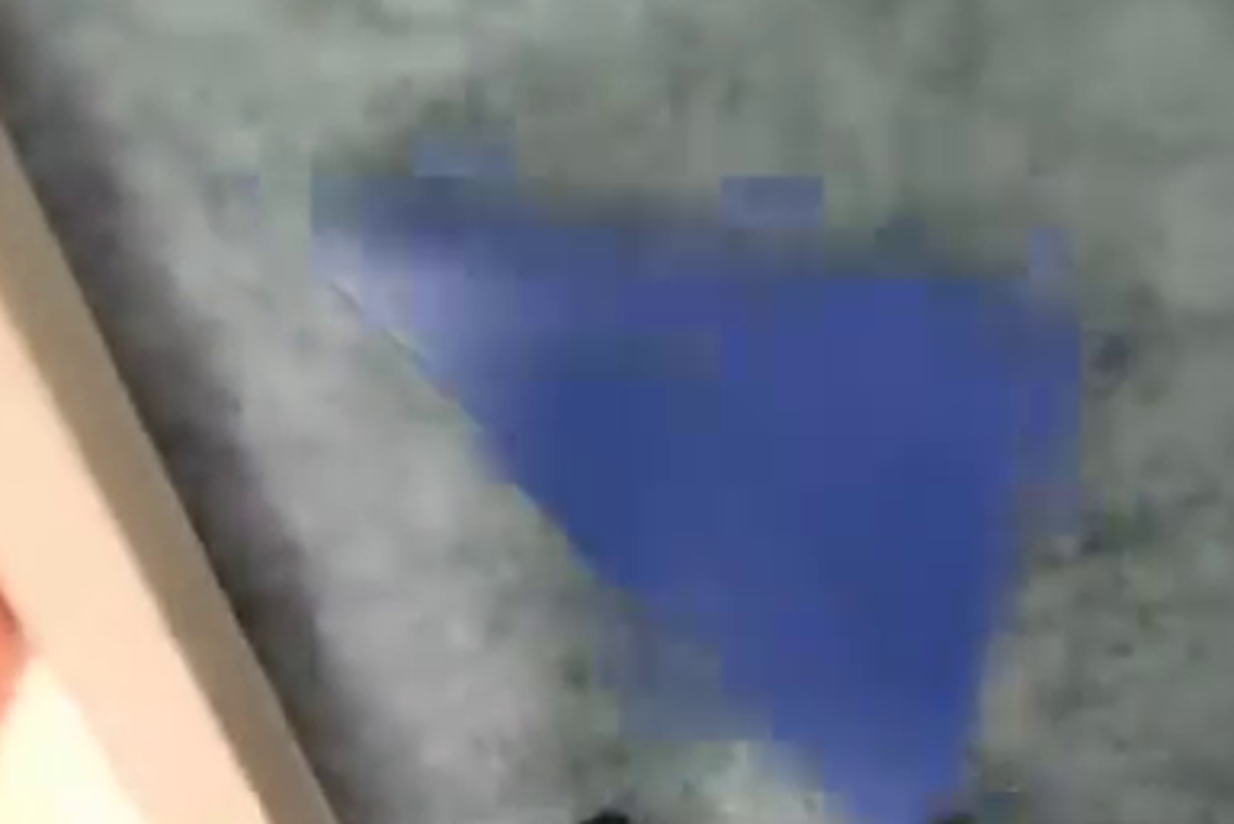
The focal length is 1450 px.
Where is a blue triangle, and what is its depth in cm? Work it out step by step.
Position in the image: (796, 444)
Opposite edges: (583, 553), (881, 261)
Size in pixels = sqrt((881 - 583)**2 + (553 - 261)**2) = 417 px
Real size ~ 3.0 cm
Distance from the camera = focal length * real size / size in pixels = 1450 * 3.0 / 417 = 10.4 cm
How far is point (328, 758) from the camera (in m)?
0.117
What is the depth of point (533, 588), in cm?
10.7
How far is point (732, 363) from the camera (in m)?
0.097
